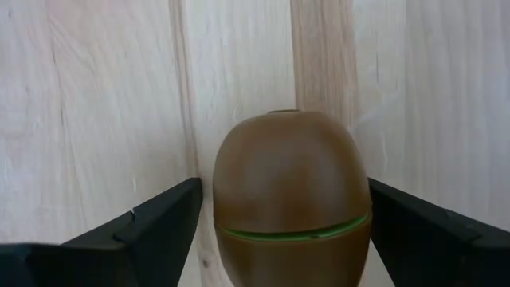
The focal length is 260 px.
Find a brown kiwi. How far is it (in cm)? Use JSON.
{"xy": [291, 198], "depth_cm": 7.3}
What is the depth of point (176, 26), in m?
0.10
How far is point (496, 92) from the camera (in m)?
0.11
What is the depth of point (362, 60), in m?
0.10
